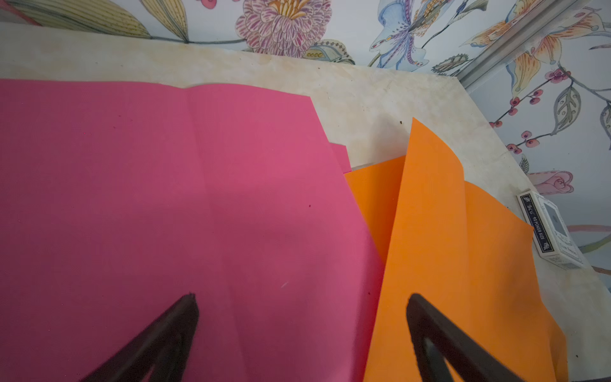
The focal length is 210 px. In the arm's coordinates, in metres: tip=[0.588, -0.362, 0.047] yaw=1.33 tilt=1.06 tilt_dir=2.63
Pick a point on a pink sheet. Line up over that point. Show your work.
Pink sheet: at (164, 199)
Going straight down, the gripper lands at: (282, 309)
Error right in the picture ≈ -0.069 m
Error up in the picture ≈ 0.047 m
Picture right, in the arm's axes = (cos(yaw), sin(yaw)) = (cos(1.33), sin(1.33)) = (0.238, 0.971)
Picture up, in the arm's axes = (-sin(yaw), cos(yaw)) = (-0.971, 0.238)
Move = error right * picture right + error up * picture up = -0.069 * (0.238, 0.971) + 0.047 * (-0.971, 0.238) = (-0.062, -0.056) m
Target = tip + move = (0.588, -0.362) + (-0.062, -0.056) = (0.526, -0.418) m
Length of the move = sqrt((-0.062)^2 + (-0.056)^2) = 0.084 m
Lined up already (within 0.02 m)? 0.084 >= 0.02, so no
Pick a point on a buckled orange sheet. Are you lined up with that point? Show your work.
Buckled orange sheet: at (446, 247)
Going straight down, the gripper lands at: (282, 309)
Error right in the picture ≈ 0.133 m
Error up in the picture ≈ 0.042 m
Picture right, in the arm's axes = (cos(yaw), sin(yaw)) = (cos(1.33), sin(1.33)) = (0.238, 0.971)
Picture up, in the arm's axes = (-sin(yaw), cos(yaw)) = (-0.971, 0.238)
Move = error right * picture right + error up * picture up = 0.133 * (0.238, 0.971) + 0.042 * (-0.971, 0.238) = (-0.009, 0.139) m
Target = tip + move = (0.588, -0.362) + (-0.009, 0.139) = (0.579, -0.223) m
Length of the move = sqrt((-0.009)^2 + 0.139^2) = 0.139 m
Lined up (within 0.02 m)? 0.139 >= 0.02, so no
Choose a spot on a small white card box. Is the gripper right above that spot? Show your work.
Small white card box: at (549, 228)
Going straight down, the gripper lands at: (282, 309)
Error right in the picture ≈ 0.367 m
Error up in the picture ≈ 0.091 m
Picture right, in the arm's axes = (cos(yaw), sin(yaw)) = (cos(1.33), sin(1.33)) = (0.238, 0.971)
Picture up, in the arm's axes = (-sin(yaw), cos(yaw)) = (-0.971, 0.238)
Move = error right * picture right + error up * picture up = 0.367 * (0.238, 0.971) + 0.091 * (-0.971, 0.238) = (-0.001, 0.378) m
Target = tip + move = (0.588, -0.362) + (-0.001, 0.378) = (0.587, 0.016) m
Length of the move = sqrt((-0.001)^2 + 0.378^2) = 0.378 m
Lined up (within 0.02 m)? 0.378 >= 0.02, so no
